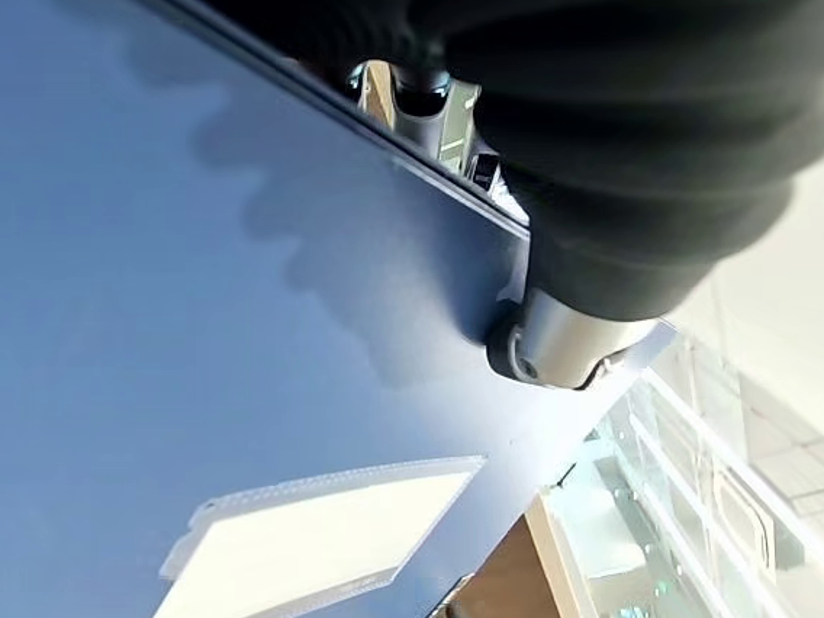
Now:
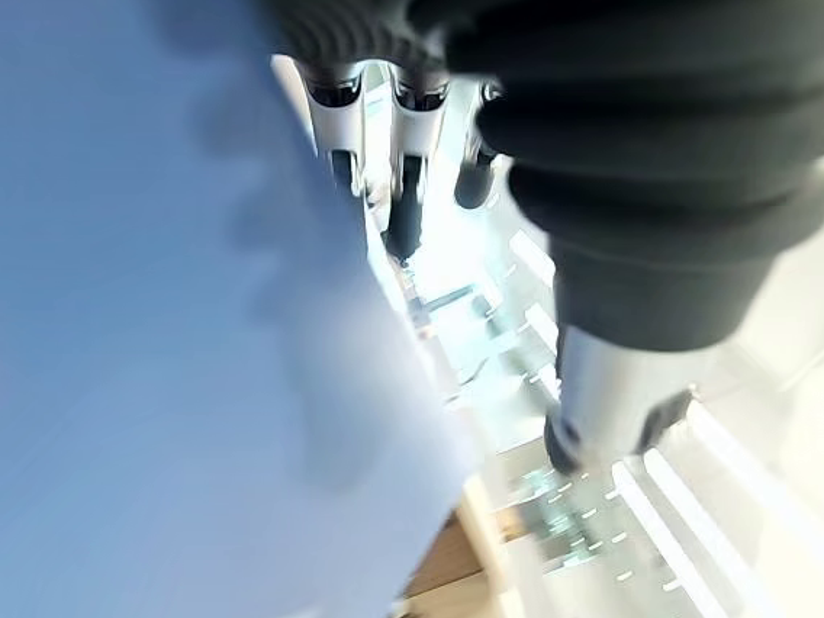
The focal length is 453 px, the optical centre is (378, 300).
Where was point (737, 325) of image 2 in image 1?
moved
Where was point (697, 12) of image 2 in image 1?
on the gripper
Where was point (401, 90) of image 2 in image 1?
on the gripper
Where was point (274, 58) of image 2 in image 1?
moved
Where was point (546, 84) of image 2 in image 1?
on the gripper
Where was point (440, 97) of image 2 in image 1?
on the gripper
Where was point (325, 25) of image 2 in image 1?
on the gripper
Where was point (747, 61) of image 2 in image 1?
on the gripper
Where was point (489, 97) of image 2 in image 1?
on the gripper
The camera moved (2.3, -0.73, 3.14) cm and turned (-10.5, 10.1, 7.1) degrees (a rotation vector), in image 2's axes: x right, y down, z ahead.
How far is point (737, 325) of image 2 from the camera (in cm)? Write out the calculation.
Same point in image 1: it moved, so can't triangulate
Estimated depth ≈ 6.0 cm
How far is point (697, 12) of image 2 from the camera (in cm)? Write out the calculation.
Same point in image 1: it moves with the camera, so can't triangulate
Estimated depth ≈ 4.2 cm
